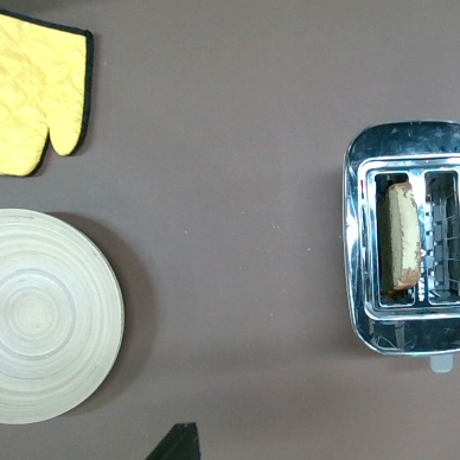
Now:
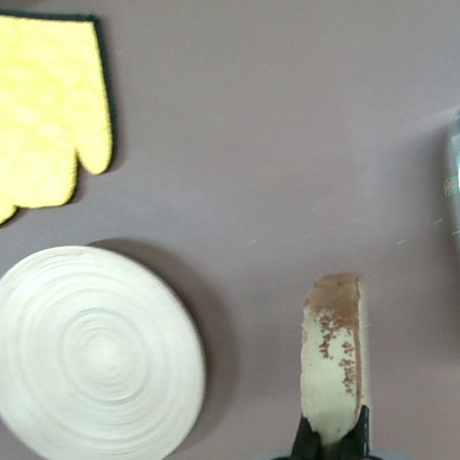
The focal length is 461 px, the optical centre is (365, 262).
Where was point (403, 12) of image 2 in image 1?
[334, 77]
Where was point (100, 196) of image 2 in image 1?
[61, 175]
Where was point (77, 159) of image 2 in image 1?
[47, 140]
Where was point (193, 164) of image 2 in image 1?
[148, 161]
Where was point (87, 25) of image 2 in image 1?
[81, 37]
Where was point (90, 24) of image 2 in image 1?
[84, 37]
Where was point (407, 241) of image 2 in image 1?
[313, 249]
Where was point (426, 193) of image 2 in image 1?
[332, 213]
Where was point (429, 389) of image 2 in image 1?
[314, 375]
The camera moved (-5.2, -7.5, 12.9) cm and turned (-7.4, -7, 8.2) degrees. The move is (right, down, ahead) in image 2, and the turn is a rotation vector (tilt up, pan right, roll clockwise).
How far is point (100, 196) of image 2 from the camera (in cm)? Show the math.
In image 1: (61, 175)
Lens distortion: small
Corrected for the turn = (61, 175) rotated by (7.4, 7, -8.2) degrees = (117, 159)
Disparity in y = 159 - 196 = -37 px
Pixels from centre = 159 - 262 = -103 px
Depth = (focal length * move down - pixels from centre * move ahead) / disparity = (461 * (-7.5) - (-103) * 12.9) / (-37) = (-3457.5 - (-1328.7)) / (-37) = -2128.8 / (-37) = 57.5 cm
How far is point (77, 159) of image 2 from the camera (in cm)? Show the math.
In image 1: (47, 140)
Lens distortion: small
Corrected for the turn = (47, 140) rotated by (7.4, 7, -8.2) degrees = (97, 128)
Disparity in y = 128 - 159 = -31 px
Pixels from centre = 128 - 262 = -134 px
Depth = (focal length * move down - pixels from centre * move ahead) / disparity = (461 * (-7.5) - (-134) * 12.9) / (-31) = (-3457.5 - (-1728.6)) / (-31) = -1728.9 / (-31) = 55.8 cm
